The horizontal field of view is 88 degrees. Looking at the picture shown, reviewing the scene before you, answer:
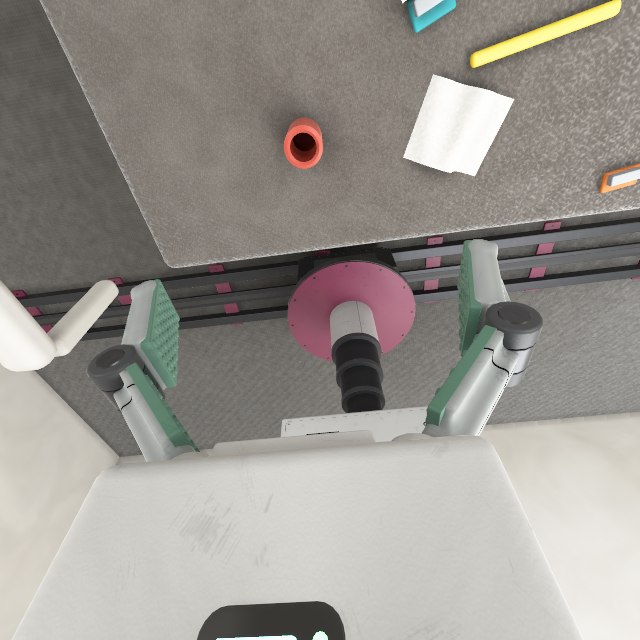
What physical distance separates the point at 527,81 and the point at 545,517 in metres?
2.03

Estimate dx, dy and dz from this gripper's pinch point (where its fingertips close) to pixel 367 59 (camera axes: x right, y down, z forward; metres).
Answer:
(0.058, -0.275, 0.211)

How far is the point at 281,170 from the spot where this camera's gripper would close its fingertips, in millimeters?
340

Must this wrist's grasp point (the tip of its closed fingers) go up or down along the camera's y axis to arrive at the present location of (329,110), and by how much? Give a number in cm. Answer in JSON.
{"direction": "up", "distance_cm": 23.6}

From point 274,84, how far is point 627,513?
2373 millimetres

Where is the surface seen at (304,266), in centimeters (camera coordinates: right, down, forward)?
(-5.7, -19.8, 121.1)

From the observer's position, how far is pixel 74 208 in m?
1.21

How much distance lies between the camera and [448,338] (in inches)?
64.35

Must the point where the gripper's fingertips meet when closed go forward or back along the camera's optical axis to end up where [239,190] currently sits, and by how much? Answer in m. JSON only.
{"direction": "forward", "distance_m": 0.298}

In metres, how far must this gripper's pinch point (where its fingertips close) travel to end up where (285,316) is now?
1.33

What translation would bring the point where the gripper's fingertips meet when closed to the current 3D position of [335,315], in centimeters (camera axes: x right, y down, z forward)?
(5.9, 0.3, 99.2)

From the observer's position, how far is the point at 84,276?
4.550ft

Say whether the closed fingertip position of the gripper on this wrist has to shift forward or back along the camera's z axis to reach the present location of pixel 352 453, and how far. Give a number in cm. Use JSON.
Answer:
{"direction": "back", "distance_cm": 9.8}

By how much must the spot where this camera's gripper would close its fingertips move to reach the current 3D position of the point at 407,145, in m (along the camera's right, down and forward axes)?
(0.117, -0.207, 0.265)

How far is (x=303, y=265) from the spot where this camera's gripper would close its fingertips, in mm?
1079

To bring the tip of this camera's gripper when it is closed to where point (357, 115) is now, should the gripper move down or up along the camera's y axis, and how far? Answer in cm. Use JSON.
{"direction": "up", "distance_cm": 23.2}

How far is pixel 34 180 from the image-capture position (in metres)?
1.15

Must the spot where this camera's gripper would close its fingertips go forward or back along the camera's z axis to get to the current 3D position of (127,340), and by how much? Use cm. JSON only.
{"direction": "back", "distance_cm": 3.8}

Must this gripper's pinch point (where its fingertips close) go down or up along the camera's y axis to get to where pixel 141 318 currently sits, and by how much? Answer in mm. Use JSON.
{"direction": "down", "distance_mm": 18}

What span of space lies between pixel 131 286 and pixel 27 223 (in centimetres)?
41.1
